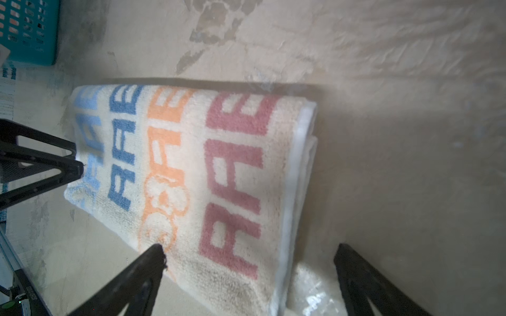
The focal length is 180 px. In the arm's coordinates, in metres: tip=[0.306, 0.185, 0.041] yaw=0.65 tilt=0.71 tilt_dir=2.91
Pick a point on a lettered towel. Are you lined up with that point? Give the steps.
Lettered towel: at (205, 178)
Spot straight below the gripper: (259, 247)
Offset right in the picture ≈ -0.038 m
Offset up in the picture ≈ 0.038 m
Picture right, in the arm's axes = (cos(yaw), sin(yaw)) = (cos(0.65), sin(0.65)) = (0.796, 0.605)
Picture up, in the arm's axes = (-sin(yaw), cos(yaw)) = (-0.605, 0.796)
Move = offset right · picture right + offset up · picture up = -0.038 · (0.796, 0.605) + 0.038 · (-0.605, 0.796) = (-0.053, 0.007) m
Target = tip + move = (0.306, 0.185) + (-0.053, 0.007) = (0.253, 0.192) m
Length of the move = √((-0.053)² + 0.007²) = 0.053 m
Lined up (within 0.02 m)? 0.053 ≥ 0.02, so no
